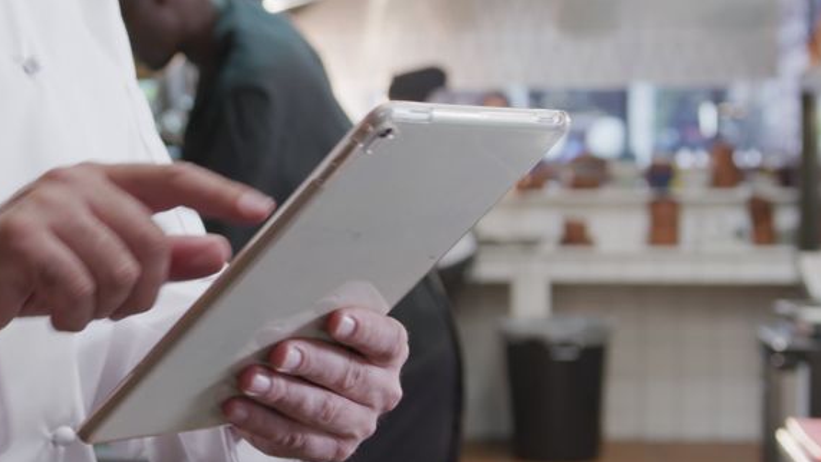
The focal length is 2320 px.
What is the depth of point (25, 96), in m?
1.157
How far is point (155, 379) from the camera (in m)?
1.058
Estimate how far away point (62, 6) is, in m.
1.210
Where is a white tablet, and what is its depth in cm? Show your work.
Pixel: (329, 251)
Opposite edges: (83, 438), (561, 112)
Apparent size = sqrt((561 - 83)**2 + (438 - 112)**2) = 579 px
True size ~ 26.5 cm
Distance from the camera = focal length * true size / apparent size = 2320 * 26.5 / 579 = 106.2 cm
